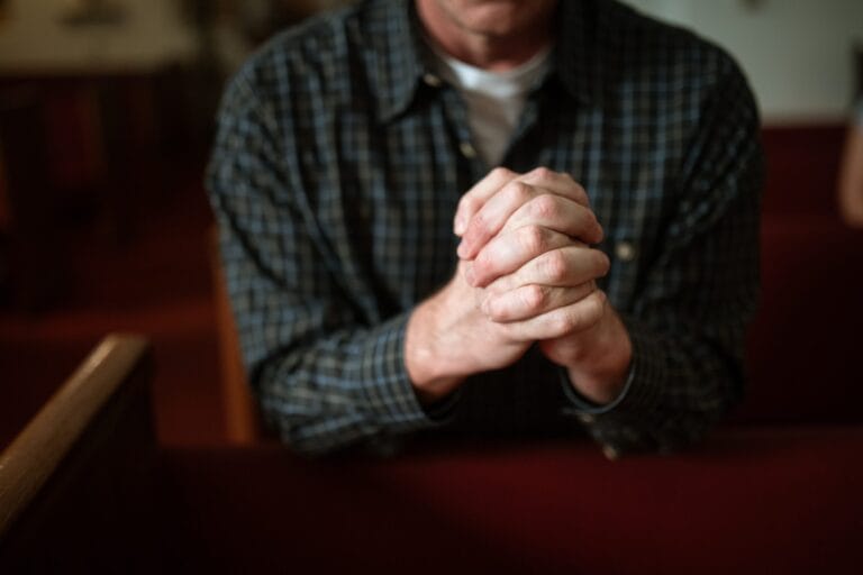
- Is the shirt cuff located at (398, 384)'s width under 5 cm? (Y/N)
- N
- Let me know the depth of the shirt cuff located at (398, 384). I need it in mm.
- 1131 mm
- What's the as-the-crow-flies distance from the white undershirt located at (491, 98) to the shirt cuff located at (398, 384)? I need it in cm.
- 32.0 cm
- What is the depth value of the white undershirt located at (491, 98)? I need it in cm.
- 129.1 cm
